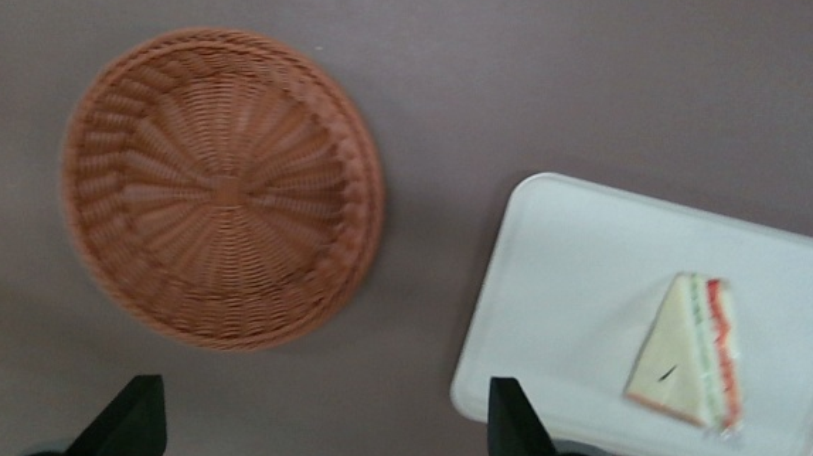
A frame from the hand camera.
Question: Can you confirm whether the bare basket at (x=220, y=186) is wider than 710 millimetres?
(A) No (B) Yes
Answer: (A)

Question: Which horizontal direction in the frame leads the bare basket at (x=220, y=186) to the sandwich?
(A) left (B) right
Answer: (B)

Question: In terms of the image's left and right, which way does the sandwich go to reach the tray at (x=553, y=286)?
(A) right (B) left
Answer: (B)

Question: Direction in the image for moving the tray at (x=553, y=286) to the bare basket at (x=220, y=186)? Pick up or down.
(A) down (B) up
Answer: (B)

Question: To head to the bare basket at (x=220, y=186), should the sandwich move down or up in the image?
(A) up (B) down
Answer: (A)

